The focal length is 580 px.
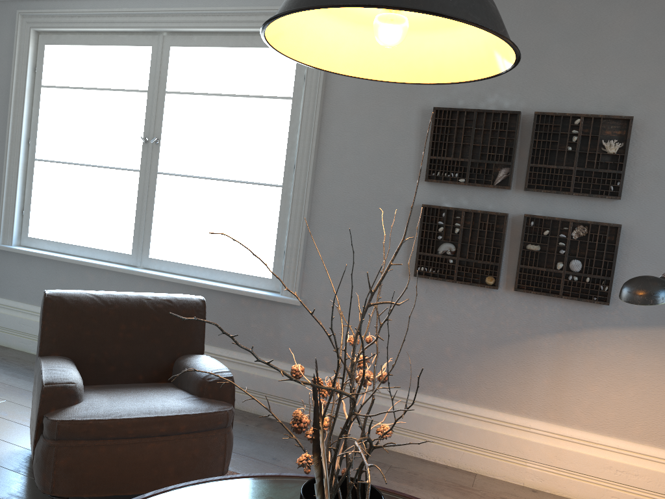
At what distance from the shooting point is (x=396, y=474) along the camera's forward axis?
305 centimetres

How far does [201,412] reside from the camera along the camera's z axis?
7.89 ft

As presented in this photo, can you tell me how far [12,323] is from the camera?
4416mm

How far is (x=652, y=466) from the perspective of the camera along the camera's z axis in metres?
2.88

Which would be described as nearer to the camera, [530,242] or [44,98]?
[530,242]

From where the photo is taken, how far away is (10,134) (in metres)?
4.41

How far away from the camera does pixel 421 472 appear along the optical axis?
10.2ft

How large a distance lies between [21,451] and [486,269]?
8.29 ft

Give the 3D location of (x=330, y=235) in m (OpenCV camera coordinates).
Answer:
(-0.01, -0.06, 3.52)

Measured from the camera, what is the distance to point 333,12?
4.12 feet

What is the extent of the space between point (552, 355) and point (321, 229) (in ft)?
4.90

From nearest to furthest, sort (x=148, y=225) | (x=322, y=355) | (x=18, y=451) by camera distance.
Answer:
1. (x=18, y=451)
2. (x=322, y=355)
3. (x=148, y=225)

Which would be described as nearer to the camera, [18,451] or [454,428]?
[18,451]

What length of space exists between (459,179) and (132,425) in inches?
80.7

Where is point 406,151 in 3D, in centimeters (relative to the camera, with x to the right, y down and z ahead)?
(43, -55, 334)

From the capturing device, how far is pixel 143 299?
9.67 ft

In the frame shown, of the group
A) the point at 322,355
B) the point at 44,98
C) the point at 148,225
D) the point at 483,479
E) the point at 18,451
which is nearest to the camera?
the point at 18,451

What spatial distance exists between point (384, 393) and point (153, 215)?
2.01 metres

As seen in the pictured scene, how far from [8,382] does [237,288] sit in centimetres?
159

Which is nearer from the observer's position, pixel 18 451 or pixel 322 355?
pixel 18 451

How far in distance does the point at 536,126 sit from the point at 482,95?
346 millimetres

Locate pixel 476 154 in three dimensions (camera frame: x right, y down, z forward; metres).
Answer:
(0.80, -0.50, 3.19)

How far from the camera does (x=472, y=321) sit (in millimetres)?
3221
